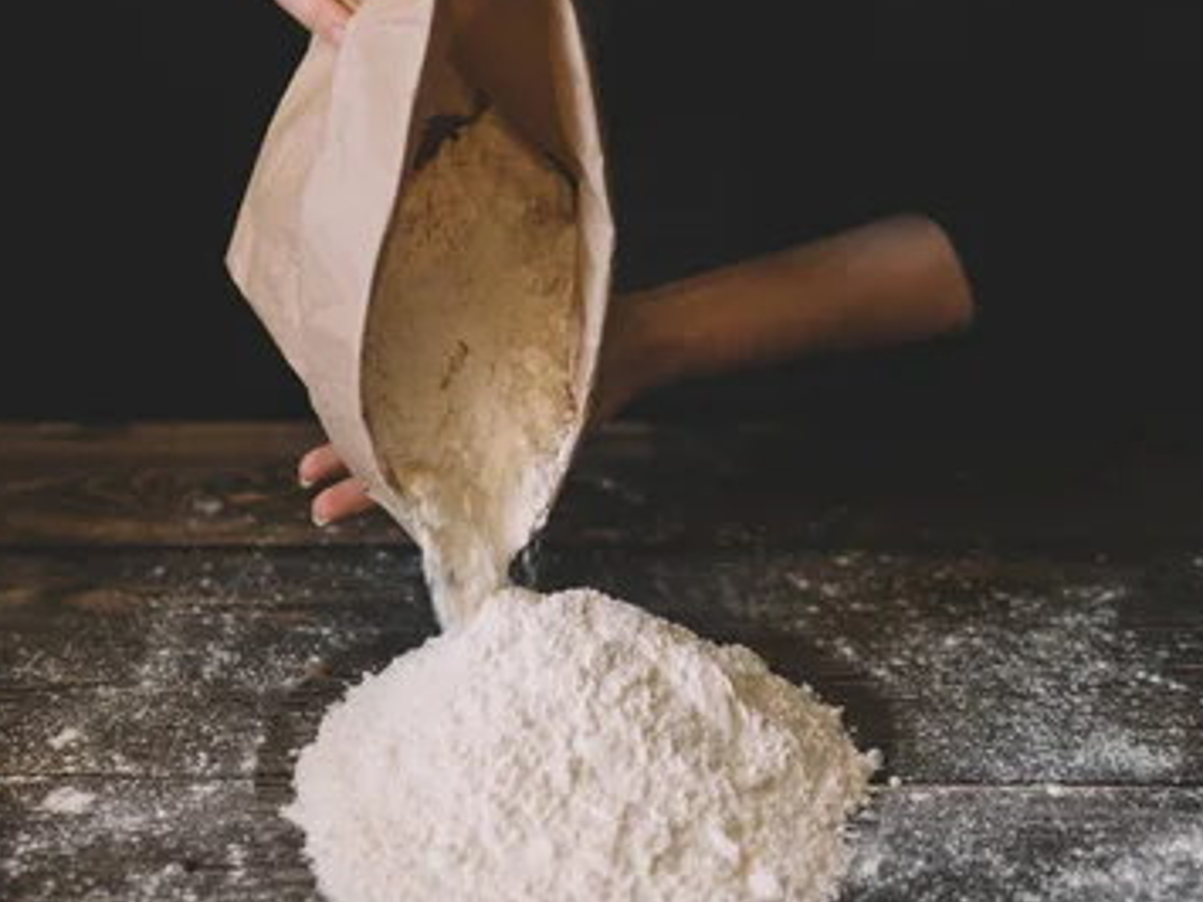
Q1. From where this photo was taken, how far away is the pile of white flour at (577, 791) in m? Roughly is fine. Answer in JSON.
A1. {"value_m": 1.09}

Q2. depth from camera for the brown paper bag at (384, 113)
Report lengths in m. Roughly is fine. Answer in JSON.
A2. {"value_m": 1.05}

